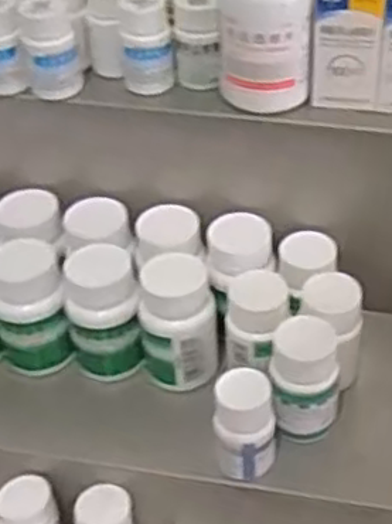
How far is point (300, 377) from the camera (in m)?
0.39
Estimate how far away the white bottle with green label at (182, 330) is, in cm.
43.1
